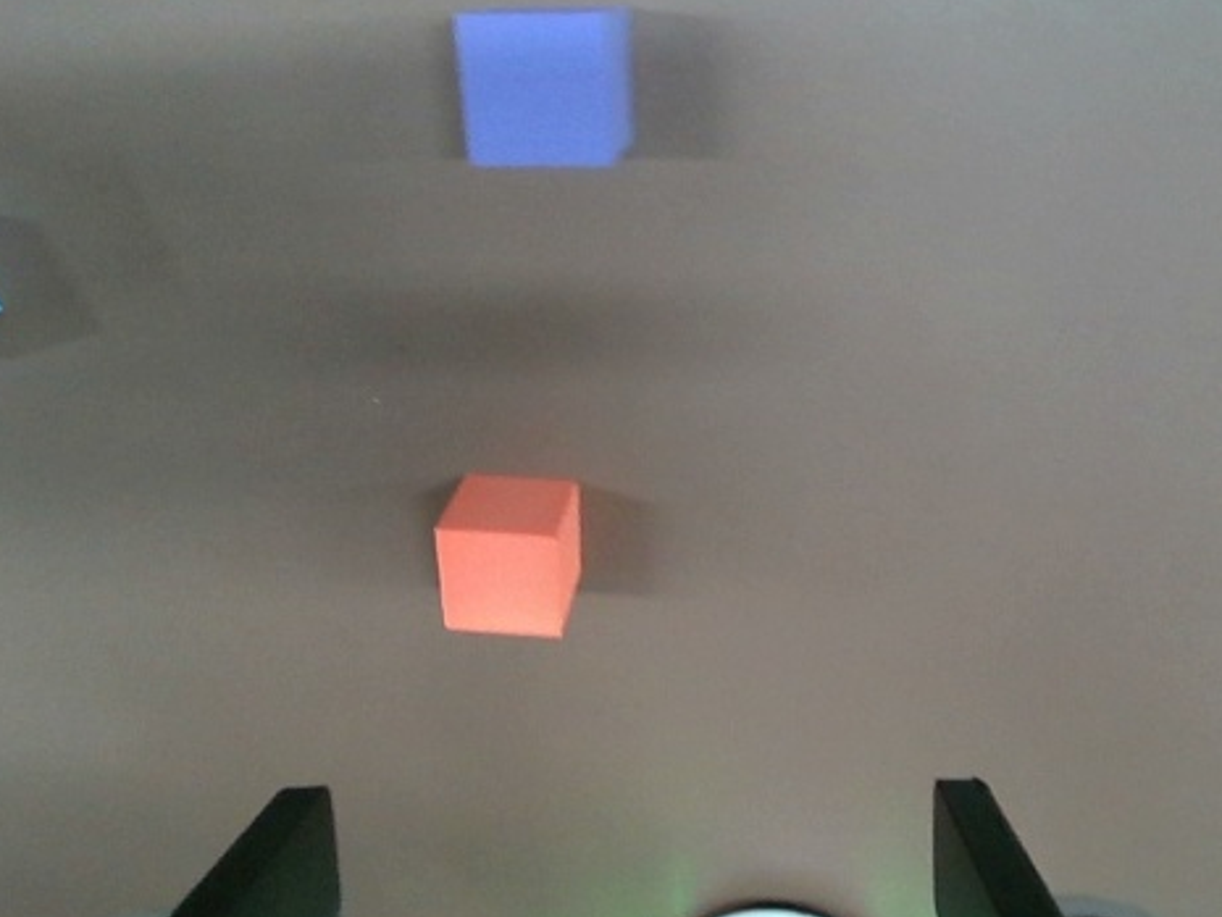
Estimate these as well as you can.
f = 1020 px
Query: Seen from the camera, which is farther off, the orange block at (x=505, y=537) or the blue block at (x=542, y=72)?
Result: the orange block
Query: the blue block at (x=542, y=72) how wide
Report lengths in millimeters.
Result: 72 mm
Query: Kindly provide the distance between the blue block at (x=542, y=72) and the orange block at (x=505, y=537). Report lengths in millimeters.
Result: 226 mm
